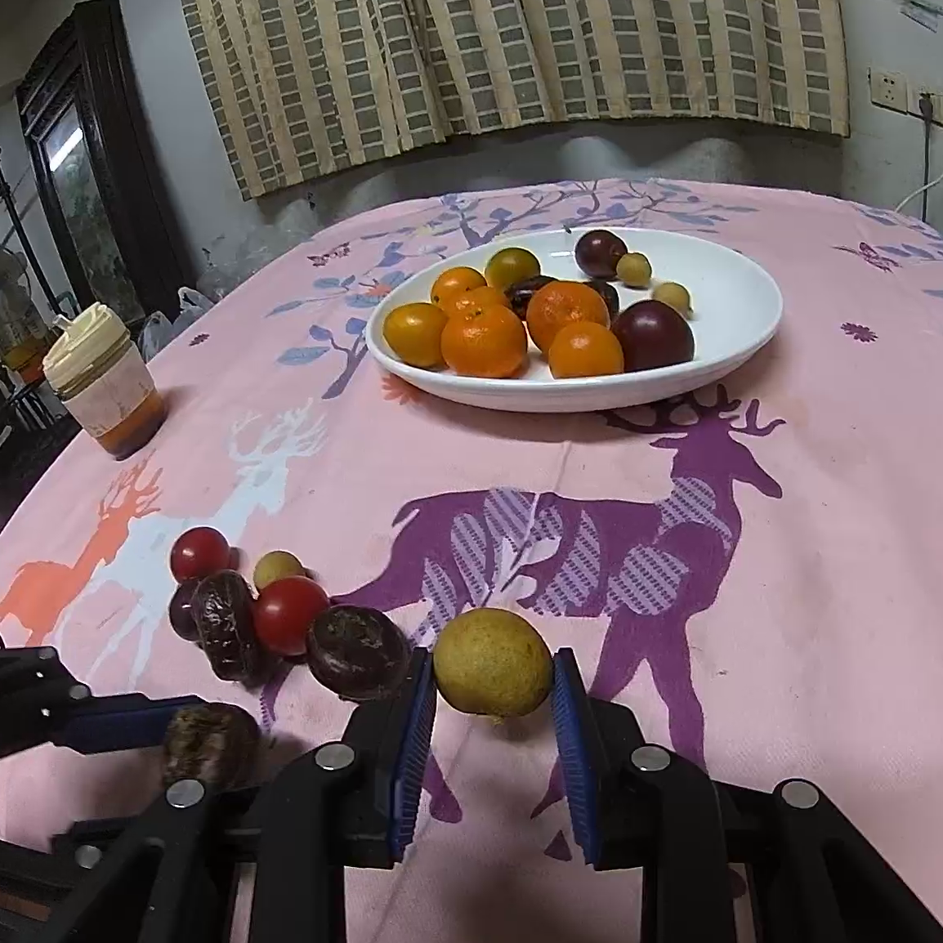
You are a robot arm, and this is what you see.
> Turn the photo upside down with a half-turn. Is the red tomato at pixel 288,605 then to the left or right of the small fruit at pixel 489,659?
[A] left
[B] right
B
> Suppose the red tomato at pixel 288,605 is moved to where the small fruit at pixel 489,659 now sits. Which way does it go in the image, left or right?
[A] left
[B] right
B
